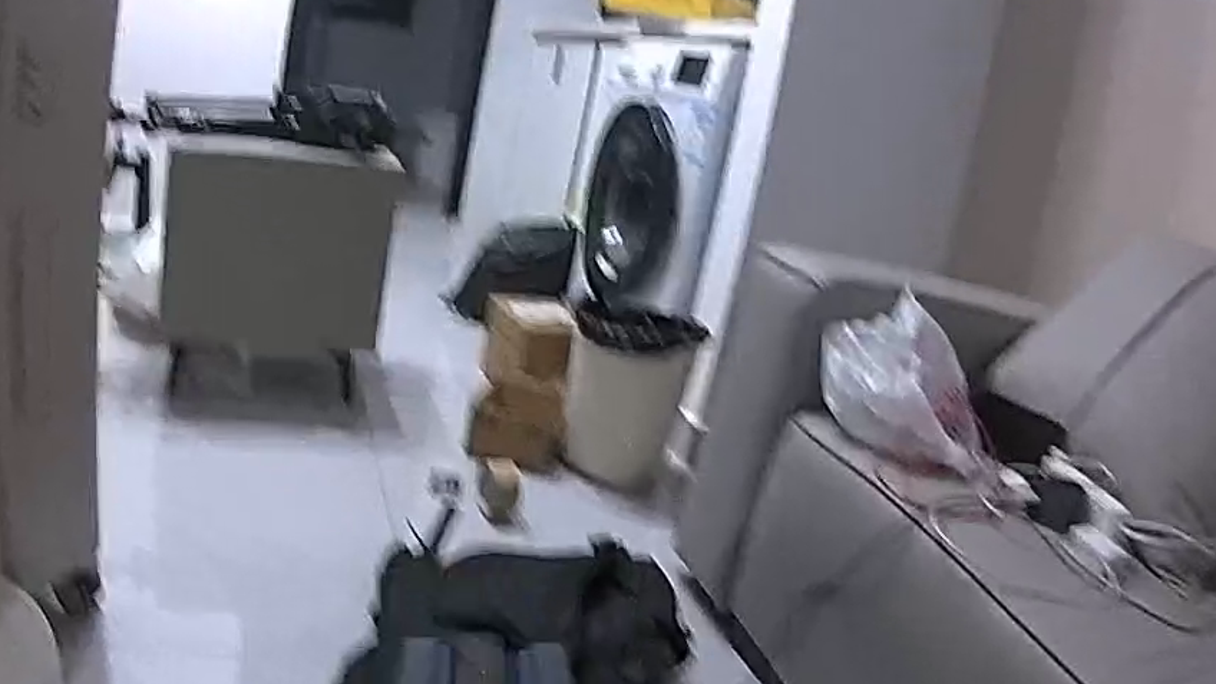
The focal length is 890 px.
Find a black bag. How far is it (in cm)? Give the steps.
Pixel: (531, 255)
Edges: (462, 281), (576, 250)
Span in pixels = √((576 − 462)² + (281 − 250)²) = 118 px
Real span ≈ 30.8 cm
Depth = focal length × real span / span in pixels = 890 × 30.8 / 118 = 232.3 cm
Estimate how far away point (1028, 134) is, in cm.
142.2
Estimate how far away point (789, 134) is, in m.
1.49
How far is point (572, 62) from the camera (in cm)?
275.7
